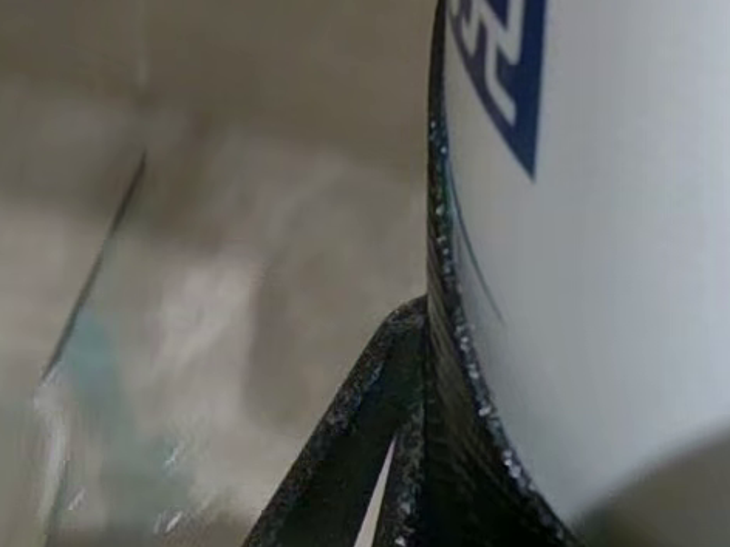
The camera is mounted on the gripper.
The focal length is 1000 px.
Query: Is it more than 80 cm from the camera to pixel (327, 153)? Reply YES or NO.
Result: NO
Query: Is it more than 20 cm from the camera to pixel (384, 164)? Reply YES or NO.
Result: YES
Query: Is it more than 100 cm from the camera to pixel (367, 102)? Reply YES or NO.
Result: NO
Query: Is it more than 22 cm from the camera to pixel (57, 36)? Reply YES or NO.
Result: YES
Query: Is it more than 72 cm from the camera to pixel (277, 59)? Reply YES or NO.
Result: NO
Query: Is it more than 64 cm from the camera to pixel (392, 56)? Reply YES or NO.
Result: NO
